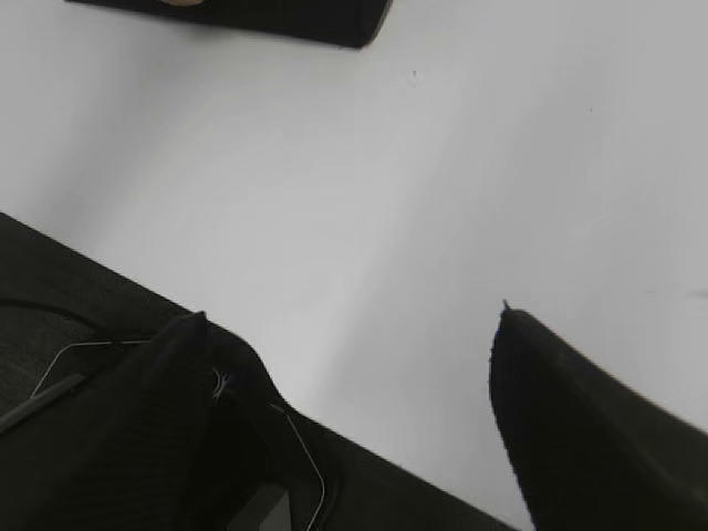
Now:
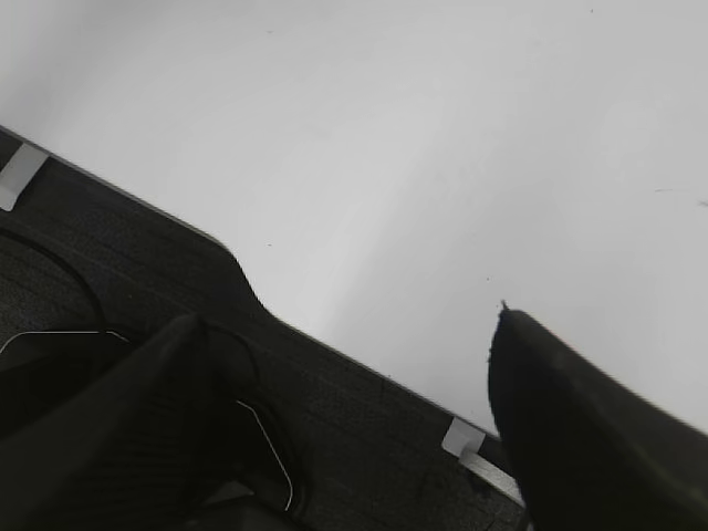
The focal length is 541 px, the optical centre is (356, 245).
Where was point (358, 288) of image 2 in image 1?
[366, 384]
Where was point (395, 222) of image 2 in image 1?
[397, 322]
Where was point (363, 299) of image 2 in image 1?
[370, 394]
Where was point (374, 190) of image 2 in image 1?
[378, 291]
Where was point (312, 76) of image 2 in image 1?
[319, 183]
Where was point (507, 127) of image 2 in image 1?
[499, 227]
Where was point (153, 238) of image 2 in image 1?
hidden
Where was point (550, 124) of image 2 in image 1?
[540, 223]
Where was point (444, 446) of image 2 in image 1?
hidden
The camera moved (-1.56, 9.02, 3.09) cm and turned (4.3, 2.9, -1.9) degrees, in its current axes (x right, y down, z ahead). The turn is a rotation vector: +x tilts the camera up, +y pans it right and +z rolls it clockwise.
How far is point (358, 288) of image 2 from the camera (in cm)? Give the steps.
Same point in image 1: (366, 384)
Lens distortion: small
With the camera's turn undone = (366, 384) rotated by (-4.3, -2.9, 1.9) degrees = (333, 428)
Disparity in y = 428 - 288 = 140 px
Pixels from centre = 428 - 245 = 183 px
Depth = (focal length · move down - pixels from centre · move ahead) / disparity = (541 · 9.02 - 183 · 3.09) / 140 = (4879.82 - 565.47) / 140 = 4314.35 / 140 = 30.8 cm
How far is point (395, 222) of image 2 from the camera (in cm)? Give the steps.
Same point in image 1: (397, 322)
Lens distortion: small
With the camera's turn undone = (397, 322) rotated by (-4.3, -2.9, 1.9) degrees = (367, 365)
Disparity in y = 365 - 222 = 143 px
Pixels from centre = 365 - 245 = 120 px
Depth = (focal length · move down - pixels from centre · move ahead) / disparity = (541 · 9.02 - 120 · 3.09) / 143 = (4879.82 - 370.8) / 143 = 4509.02 / 143 = 31.5 cm
